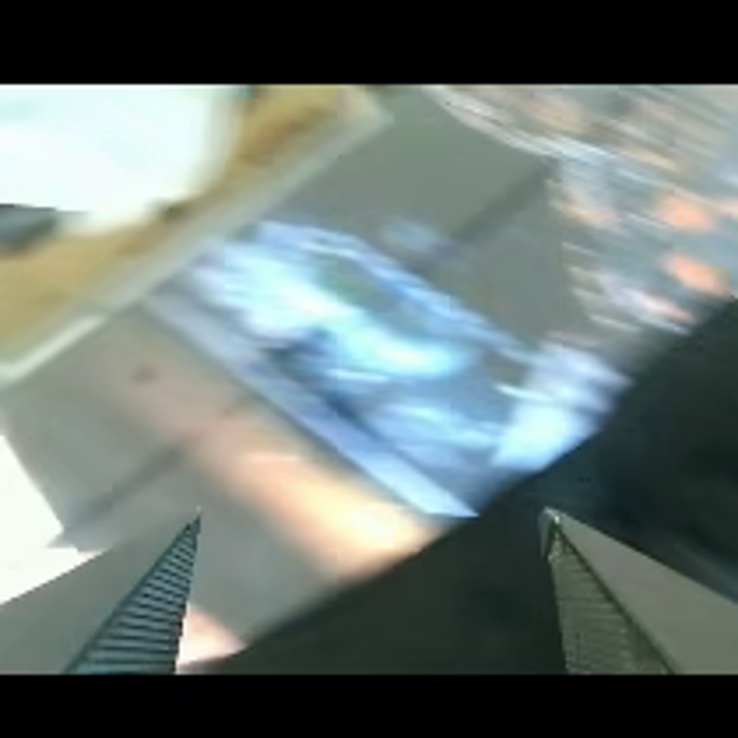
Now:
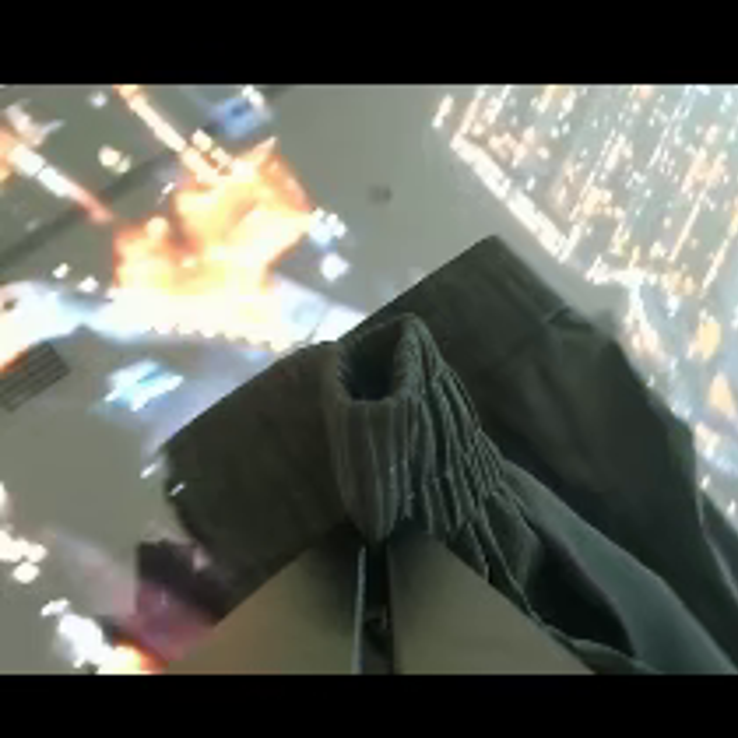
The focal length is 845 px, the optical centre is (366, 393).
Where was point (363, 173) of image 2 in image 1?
[626, 199]
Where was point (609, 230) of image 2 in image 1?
out of view
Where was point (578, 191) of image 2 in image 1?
out of view
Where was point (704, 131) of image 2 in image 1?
out of view
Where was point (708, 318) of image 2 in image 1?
out of view
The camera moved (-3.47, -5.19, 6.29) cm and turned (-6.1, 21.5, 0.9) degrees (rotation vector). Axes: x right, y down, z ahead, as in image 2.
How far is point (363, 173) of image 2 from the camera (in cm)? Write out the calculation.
In image 1: (626, 199)
Lens distortion: small
Without the rotation = (626, 199) rotated by (6.1, -21.5, -0.9) degrees = (300, 109)
Parallax in y = 109 − 173 = -64 px
Pixels from centre = 109 − 393 = -284 px
Depth = (focal length × move down − pixels from centre × move ahead) ÷ parallax = (845 × (-5.19) − (-284) × 6.29) ÷ (-64) = (-4385.55 − (-1786.36)) ÷ (-64) = -2599.19 ÷ (-64) = 40.6 cm
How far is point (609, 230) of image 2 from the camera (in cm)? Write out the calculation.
In image 1: out of view, so can't triangulate
Depth by eye ≈ 42.1 cm
